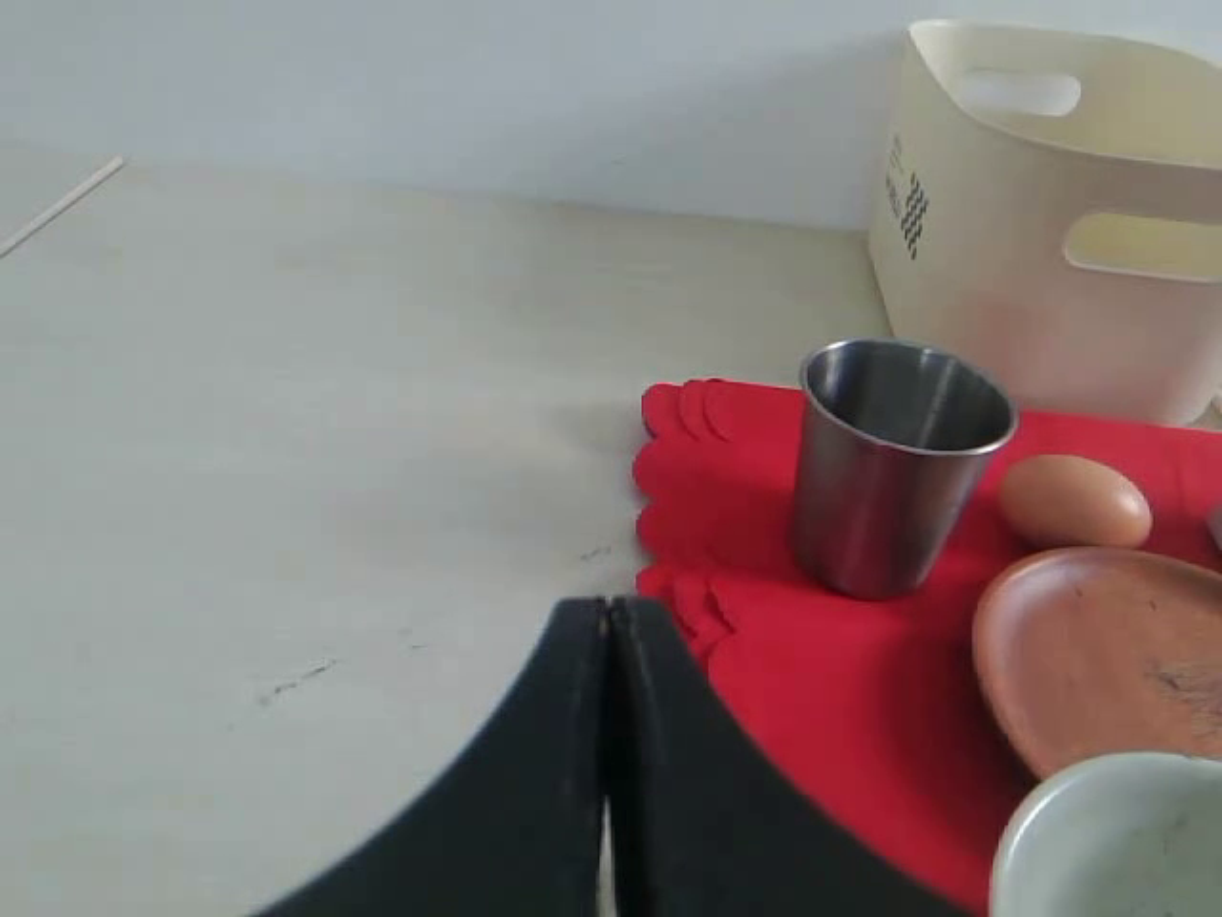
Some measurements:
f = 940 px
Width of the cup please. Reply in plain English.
My estimate is 6.5 centimeters.
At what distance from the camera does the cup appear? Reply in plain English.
31.9 centimeters, roughly.
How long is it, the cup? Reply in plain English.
Around 10.1 centimeters long.
